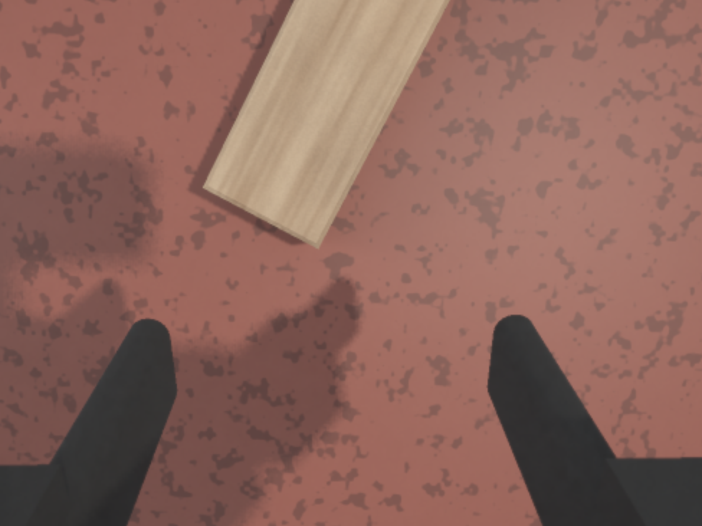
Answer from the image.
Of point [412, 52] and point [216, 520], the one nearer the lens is point [412, 52].
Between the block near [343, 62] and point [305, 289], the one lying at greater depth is point [305, 289].
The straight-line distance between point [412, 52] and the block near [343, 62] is 0.021 meters.
